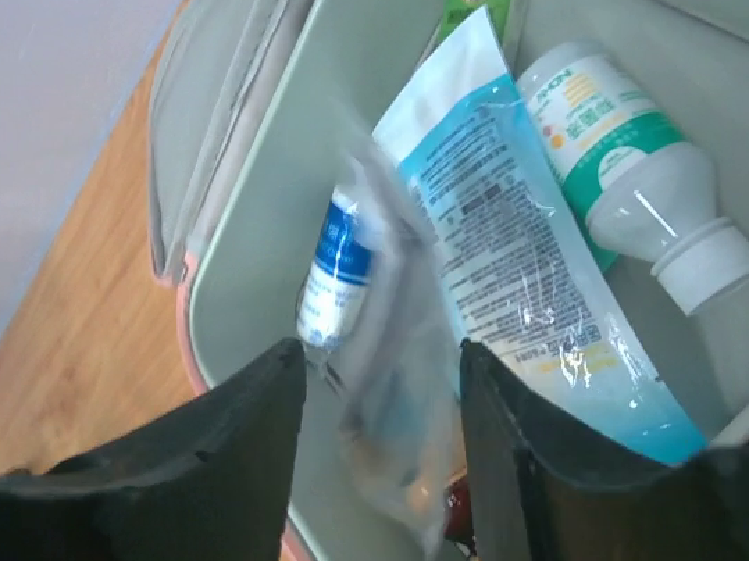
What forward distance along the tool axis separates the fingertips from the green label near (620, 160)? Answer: 7.1 centimetres.
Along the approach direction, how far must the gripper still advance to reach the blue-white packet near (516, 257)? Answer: 6.6 centimetres.
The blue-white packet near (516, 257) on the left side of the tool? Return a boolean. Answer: False
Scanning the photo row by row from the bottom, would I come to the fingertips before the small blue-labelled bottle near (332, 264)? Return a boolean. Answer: True.
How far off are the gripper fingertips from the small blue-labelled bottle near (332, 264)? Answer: 14.5 centimetres.
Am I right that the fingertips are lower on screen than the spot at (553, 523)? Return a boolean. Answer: False.
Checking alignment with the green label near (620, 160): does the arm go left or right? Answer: Right.
